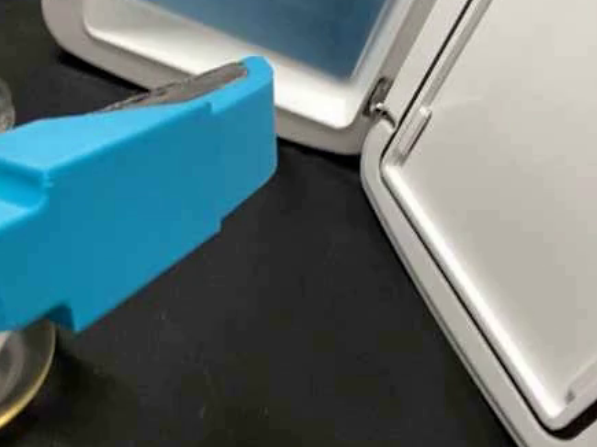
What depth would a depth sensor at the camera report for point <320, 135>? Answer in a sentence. In camera coordinates, point <320, 135> has a depth of 18.0 inches.
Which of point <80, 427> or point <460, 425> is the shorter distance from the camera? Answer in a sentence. Point <80, 427> and point <460, 425> differ in depth, and the closer of them is point <80, 427>.
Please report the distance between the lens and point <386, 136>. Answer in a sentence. From where the picture was taken, point <386, 136> is about 16.5 inches away.
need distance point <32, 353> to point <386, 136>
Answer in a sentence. The direct distance between point <32, 353> and point <386, 136> works out to 10.5 inches.
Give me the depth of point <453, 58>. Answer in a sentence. Point <453, 58> is at a depth of 14.6 inches.
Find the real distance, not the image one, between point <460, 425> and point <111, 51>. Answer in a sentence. Taking depth into account, point <460, 425> and point <111, 51> are 13.4 inches apart.
